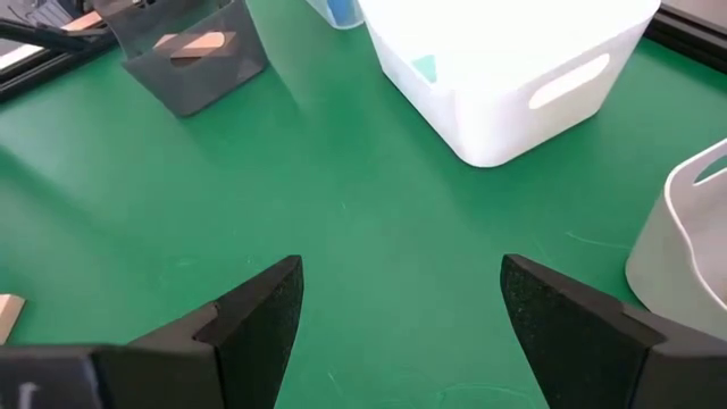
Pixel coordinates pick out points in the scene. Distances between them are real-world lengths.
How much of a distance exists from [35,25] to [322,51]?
0.42 metres

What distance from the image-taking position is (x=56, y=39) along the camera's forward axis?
0.51 meters

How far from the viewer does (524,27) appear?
0.32 meters

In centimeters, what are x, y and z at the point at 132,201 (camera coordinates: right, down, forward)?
(-22.8, -0.4, 35.7)

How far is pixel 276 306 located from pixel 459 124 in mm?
203

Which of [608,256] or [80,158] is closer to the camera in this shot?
[608,256]

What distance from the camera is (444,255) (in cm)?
25.2

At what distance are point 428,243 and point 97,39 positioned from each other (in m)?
0.58

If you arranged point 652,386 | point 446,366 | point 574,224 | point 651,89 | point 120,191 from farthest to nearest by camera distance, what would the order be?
point 120,191, point 651,89, point 574,224, point 446,366, point 652,386

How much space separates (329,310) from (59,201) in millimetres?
336

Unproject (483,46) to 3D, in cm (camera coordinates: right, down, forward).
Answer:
(10.9, -14.8, 33.8)

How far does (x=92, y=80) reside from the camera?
0.51 meters

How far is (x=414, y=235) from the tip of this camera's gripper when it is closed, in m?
0.16

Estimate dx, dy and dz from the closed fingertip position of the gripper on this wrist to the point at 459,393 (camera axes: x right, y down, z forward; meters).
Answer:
(0.042, 0.087, 0.096)

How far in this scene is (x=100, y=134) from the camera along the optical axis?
43.3 centimetres

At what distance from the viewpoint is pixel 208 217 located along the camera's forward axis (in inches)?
12.69

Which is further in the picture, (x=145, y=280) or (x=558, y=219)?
(x=145, y=280)

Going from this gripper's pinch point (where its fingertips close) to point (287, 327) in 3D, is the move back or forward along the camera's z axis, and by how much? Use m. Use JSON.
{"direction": "back", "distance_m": 0.018}

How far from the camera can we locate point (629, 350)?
0.194 feet

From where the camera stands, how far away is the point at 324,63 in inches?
15.85

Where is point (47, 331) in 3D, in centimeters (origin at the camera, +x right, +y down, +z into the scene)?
(-26.0, 10.2, 29.7)

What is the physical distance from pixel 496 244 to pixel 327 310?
123mm

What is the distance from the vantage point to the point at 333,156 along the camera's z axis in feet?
1.07

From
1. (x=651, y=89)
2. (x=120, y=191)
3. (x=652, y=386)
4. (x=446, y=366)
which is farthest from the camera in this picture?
(x=120, y=191)

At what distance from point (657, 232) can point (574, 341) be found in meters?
0.13

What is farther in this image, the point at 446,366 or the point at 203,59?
the point at 203,59

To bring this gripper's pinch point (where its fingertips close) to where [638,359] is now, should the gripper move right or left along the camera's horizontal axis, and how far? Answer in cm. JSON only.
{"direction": "right", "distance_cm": 3.3}
